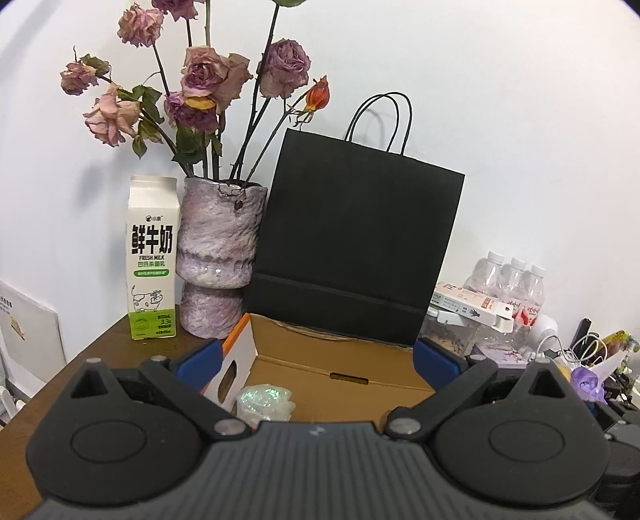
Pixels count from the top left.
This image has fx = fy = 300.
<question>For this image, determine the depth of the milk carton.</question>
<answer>364 mm from the camera.</answer>
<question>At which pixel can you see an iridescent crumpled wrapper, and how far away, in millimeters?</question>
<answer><264, 404>, 267 mm</answer>
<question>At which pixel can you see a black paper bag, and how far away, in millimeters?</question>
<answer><356, 248>, 401 mm</answer>
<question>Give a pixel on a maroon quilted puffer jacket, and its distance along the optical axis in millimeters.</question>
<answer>I don't see the maroon quilted puffer jacket anywhere in the frame.</answer>
